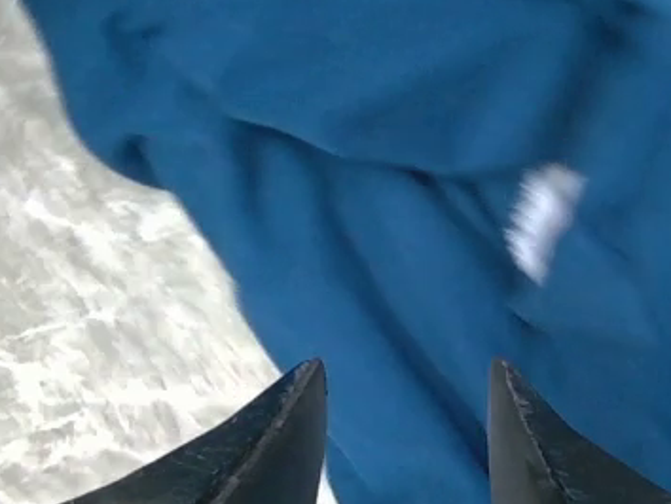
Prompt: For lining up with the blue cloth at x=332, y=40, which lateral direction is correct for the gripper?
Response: left

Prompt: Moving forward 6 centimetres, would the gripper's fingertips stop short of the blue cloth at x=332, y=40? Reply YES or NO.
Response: YES

